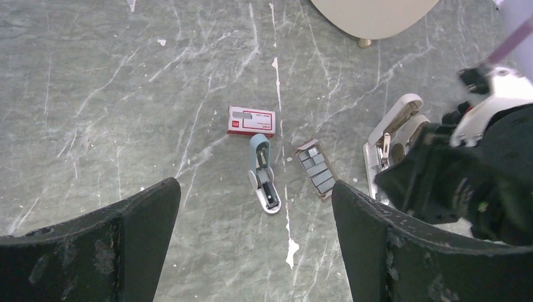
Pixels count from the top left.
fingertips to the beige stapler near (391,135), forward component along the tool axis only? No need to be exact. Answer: about 20 cm
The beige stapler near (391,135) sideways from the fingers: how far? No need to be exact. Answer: right 20 cm
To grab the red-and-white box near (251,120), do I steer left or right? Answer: left
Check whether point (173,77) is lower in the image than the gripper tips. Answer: no
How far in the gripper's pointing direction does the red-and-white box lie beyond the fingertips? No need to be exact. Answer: about 20 cm
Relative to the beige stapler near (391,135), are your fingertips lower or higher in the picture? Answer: lower
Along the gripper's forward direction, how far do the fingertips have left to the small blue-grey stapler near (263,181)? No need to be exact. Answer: about 12 cm
